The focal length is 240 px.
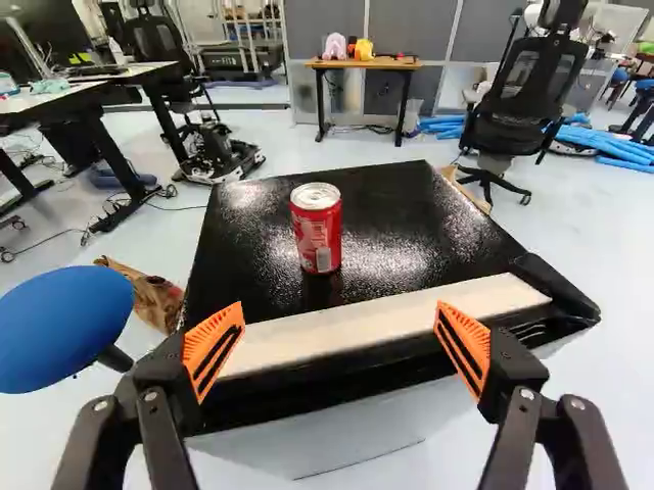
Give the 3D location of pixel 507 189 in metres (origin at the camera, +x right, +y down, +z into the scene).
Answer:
(1.304, -0.502, 1.857)

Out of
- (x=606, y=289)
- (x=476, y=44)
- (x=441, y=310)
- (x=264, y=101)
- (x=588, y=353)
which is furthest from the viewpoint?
(x=264, y=101)

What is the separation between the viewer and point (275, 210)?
0.423m

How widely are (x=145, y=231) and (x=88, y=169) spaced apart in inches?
59.51

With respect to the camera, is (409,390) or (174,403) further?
(409,390)

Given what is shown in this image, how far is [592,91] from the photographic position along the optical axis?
2502 millimetres

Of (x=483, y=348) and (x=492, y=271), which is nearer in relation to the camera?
(x=483, y=348)

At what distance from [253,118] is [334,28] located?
1.483 metres

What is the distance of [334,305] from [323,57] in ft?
9.179

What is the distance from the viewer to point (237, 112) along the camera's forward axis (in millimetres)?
3519

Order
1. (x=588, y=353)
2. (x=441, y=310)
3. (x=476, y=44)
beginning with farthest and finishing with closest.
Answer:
1. (x=476, y=44)
2. (x=588, y=353)
3. (x=441, y=310)

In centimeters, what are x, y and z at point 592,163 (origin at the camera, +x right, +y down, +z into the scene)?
(255.4, -91.2, 237.5)

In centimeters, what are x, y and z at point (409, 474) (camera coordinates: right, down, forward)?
(23.3, 70.4, 77.1)

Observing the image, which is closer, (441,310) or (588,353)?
(441,310)

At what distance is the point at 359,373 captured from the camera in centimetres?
24.2

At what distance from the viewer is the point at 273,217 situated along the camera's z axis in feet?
1.340

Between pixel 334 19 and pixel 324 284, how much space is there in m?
3.128

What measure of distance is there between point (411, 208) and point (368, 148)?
7.882 ft

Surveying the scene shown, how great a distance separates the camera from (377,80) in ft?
8.491

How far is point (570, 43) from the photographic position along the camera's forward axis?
110.7 cm

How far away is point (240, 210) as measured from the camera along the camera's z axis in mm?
424

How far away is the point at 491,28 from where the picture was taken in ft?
7.605

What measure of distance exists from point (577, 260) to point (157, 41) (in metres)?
3.348
